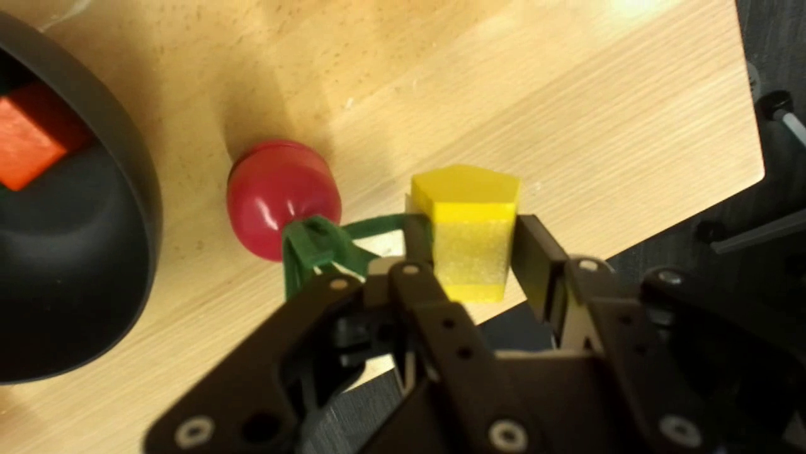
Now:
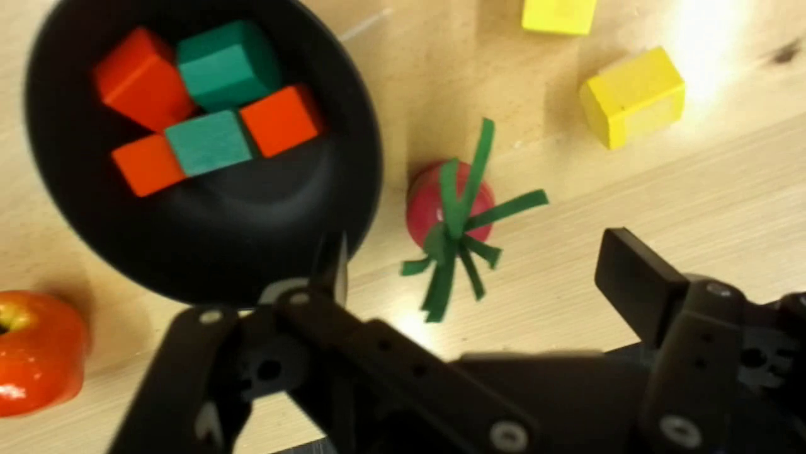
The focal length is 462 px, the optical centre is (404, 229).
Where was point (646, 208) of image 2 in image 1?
[523, 147]
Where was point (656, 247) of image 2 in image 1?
[545, 188]
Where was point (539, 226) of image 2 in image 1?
[406, 191]
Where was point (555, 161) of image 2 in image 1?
[401, 114]
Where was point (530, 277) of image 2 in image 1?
hidden
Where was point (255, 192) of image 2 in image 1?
[54, 219]
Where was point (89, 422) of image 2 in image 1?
out of view
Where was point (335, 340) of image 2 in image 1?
on the gripper
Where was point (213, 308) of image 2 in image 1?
on the gripper
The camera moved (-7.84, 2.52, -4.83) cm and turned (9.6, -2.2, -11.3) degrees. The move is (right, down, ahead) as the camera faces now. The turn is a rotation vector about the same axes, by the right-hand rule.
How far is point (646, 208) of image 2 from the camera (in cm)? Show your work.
In image 1: (523, 147)
Lens distortion: small
Corrected for the turn = (523, 147) rotated by (-9.6, 2.2, 11.3) degrees = (547, 251)
Shift in x = 547 - 646 = -99 px
Pixels from centre = 547 - 404 = 143 px
Depth = (focal length * move right - pixels from centre * move ahead) / shift = (462 * (-7.84) - 143 * (-4.83)) / (-99) = (-3622.08 - (-690.69)) / (-99) = -2931.39 / (-99) = 29.6 cm
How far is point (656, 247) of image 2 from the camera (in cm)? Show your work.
In image 1: (545, 188)
Lens distortion: small
Corrected for the turn = (545, 188) rotated by (-9.6, 2.2, 11.3) degrees = (563, 296)
Shift in x = 563 - 656 = -93 px
Pixels from centre = 563 - 404 = 159 px
Depth = (focal length * move right - pixels from centre * move ahead) / shift = (462 * (-7.84) - 159 * (-4.83)) / (-93) = (-3622.08 - (-767.97)) / (-93) = -2854.11 / (-93) = 30.7 cm
